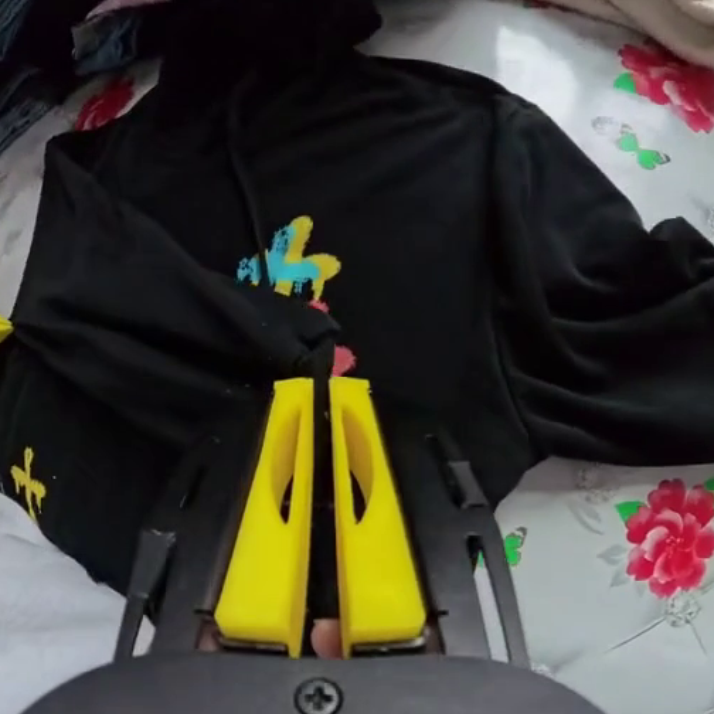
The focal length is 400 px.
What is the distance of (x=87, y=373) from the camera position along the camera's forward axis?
33.0 cm

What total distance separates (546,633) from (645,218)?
317 millimetres

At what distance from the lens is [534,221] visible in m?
0.260

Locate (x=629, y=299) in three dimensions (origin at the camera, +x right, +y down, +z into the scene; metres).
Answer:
(0.182, -0.040, 0.233)

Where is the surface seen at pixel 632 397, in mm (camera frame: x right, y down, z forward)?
(179, 22, 225)

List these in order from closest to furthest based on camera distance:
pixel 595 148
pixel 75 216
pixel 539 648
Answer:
pixel 539 648
pixel 595 148
pixel 75 216

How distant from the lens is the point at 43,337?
0.358m

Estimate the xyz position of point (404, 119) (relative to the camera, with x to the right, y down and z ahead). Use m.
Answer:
(0.047, -0.210, 0.323)

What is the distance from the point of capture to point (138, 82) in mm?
486

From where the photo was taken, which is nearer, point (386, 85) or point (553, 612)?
point (553, 612)

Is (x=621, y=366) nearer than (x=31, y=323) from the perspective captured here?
Yes

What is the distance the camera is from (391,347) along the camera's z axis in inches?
10.95

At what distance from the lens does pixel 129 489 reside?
301mm

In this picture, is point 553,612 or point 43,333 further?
point 43,333

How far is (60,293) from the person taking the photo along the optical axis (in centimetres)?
35.4

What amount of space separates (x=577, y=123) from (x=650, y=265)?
0.541 ft

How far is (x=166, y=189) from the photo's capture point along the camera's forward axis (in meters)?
0.371

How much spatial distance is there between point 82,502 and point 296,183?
1.192 feet

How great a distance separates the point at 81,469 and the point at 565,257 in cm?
45.4

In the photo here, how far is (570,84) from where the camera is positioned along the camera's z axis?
1.019 feet

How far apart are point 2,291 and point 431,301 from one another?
24.87 inches

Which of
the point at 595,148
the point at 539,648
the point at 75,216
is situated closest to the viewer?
the point at 539,648

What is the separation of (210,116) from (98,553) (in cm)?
46.5
